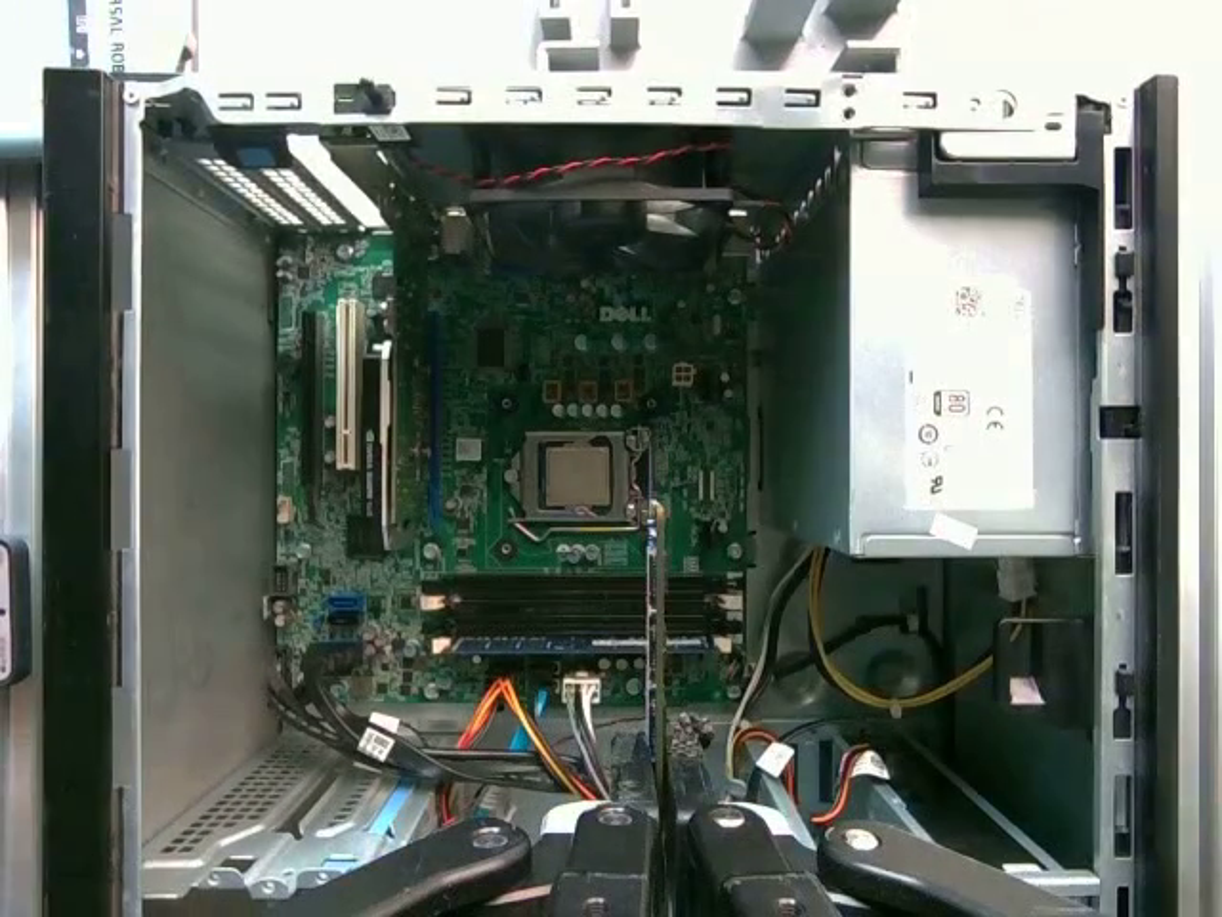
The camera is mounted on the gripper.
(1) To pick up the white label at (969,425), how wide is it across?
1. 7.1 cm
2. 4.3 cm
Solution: 2
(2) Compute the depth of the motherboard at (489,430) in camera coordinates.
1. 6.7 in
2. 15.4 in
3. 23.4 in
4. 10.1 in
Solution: 2
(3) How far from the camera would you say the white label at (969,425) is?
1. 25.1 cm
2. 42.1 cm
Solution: 1
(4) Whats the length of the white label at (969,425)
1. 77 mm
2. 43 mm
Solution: 1
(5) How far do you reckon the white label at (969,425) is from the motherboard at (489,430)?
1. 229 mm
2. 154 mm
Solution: 1
